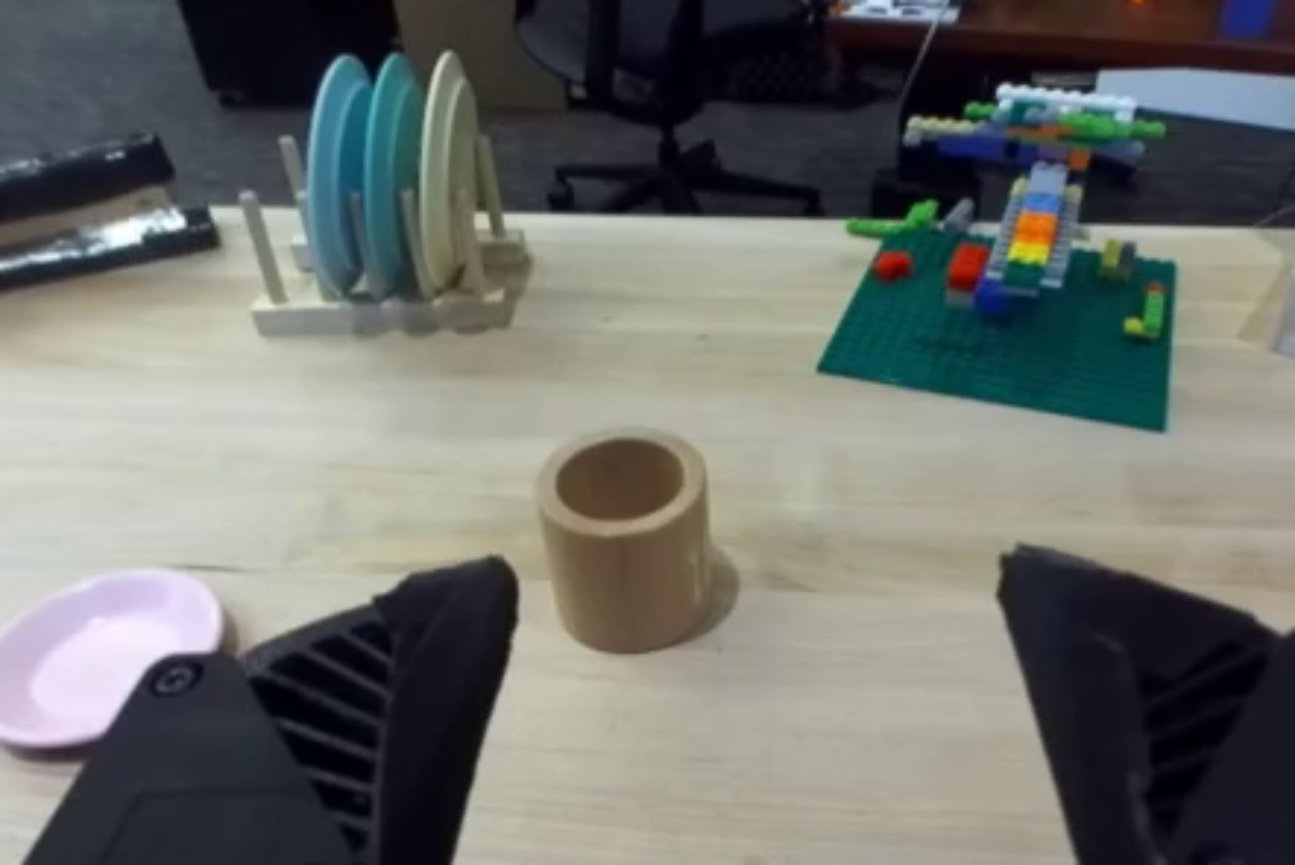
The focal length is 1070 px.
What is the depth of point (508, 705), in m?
0.362
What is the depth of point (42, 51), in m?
3.632
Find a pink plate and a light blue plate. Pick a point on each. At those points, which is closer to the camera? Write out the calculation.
Pink plate: pixel (65, 661), depth ≈ 37.0 cm
Light blue plate: pixel (396, 118), depth ≈ 49.0 cm
Compare the depths: 37.0 < 49.0
Answer: pink plate
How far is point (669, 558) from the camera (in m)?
0.354
